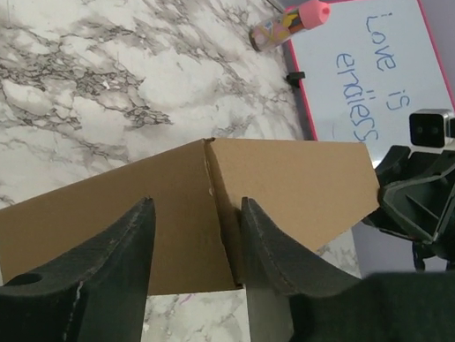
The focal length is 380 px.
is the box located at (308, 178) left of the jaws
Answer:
no
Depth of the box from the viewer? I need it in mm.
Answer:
around 228 mm
